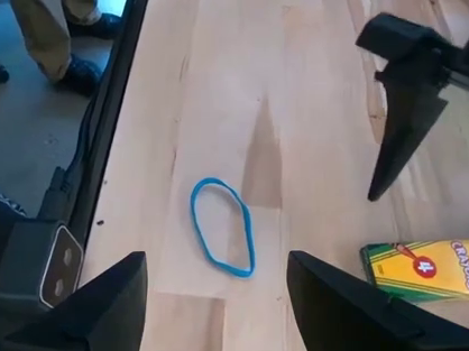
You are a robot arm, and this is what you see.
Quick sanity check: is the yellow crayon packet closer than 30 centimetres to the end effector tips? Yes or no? yes
